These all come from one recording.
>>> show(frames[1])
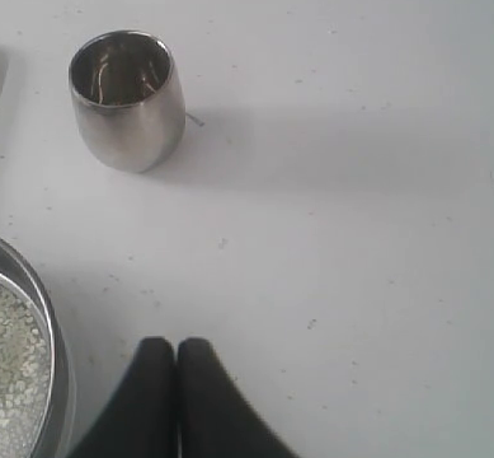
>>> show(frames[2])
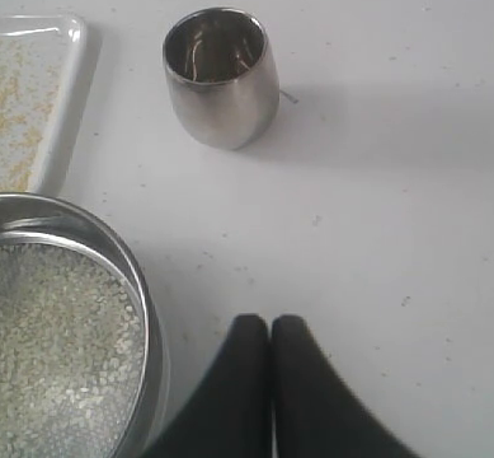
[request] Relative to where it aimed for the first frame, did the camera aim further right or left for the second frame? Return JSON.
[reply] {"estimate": "left"}
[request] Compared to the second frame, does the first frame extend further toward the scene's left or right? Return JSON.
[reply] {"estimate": "right"}
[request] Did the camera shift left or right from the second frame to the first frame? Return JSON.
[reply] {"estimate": "right"}
